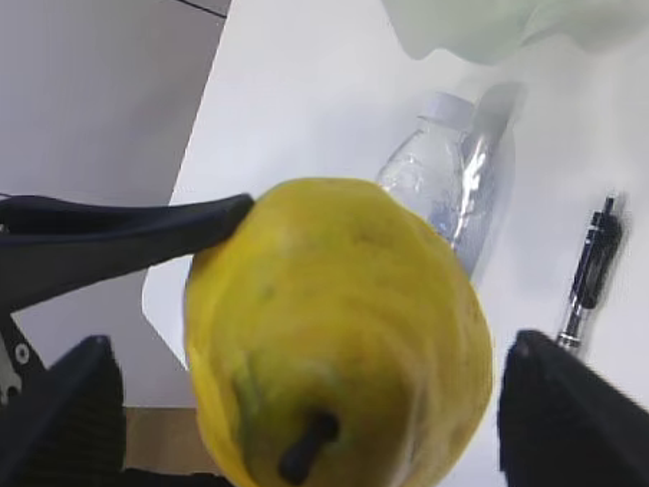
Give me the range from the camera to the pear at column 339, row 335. 11.7 centimeters
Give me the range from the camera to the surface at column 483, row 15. 46.1 centimeters
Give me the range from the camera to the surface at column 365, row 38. 58.3 centimeters
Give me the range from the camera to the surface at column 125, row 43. 119.0 centimeters
